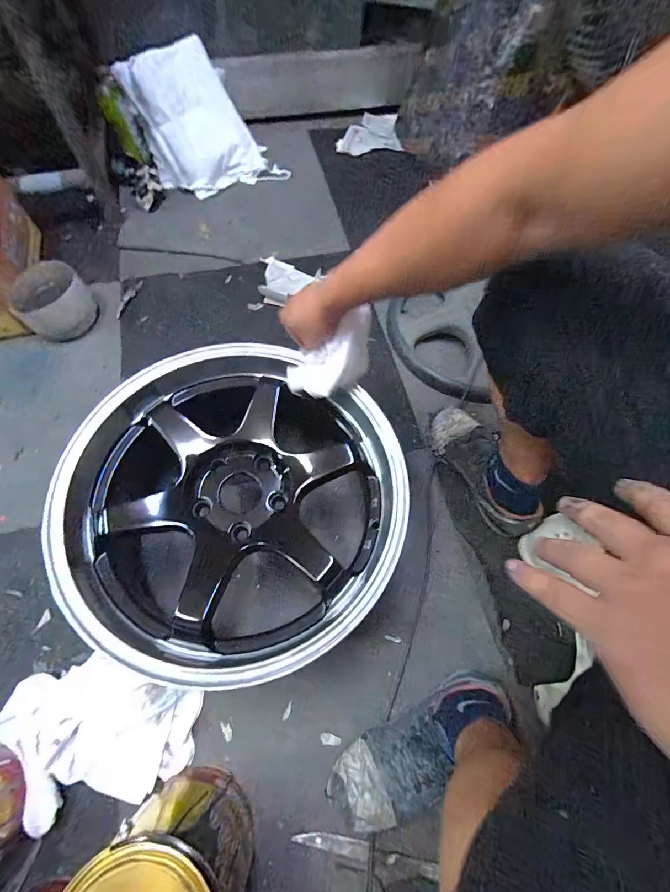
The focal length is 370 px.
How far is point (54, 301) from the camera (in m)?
0.77
